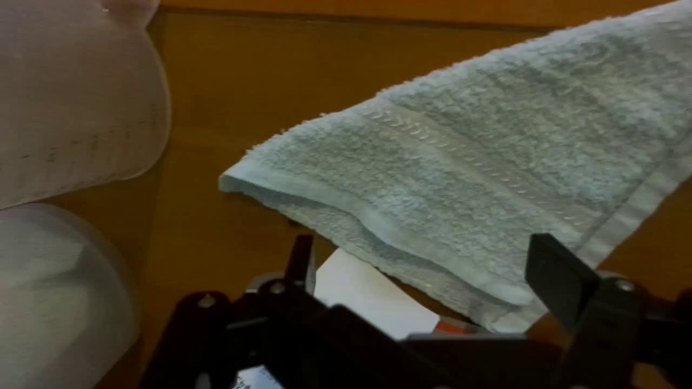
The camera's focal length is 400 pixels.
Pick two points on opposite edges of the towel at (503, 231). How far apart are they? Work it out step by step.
Physical size ≈ 16.0 cm
Edges: (446, 68), (535, 321)
Size in the image = √((535 - 446)² + (321 - 68)²) = 268 px
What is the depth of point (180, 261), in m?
0.318
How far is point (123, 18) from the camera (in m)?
0.234
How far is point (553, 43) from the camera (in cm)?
19.1
